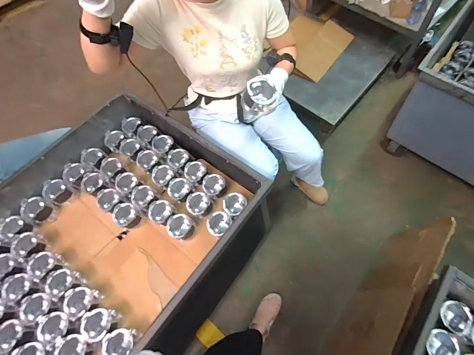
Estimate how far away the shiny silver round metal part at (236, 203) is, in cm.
100.2
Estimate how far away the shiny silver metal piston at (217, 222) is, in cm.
97.5
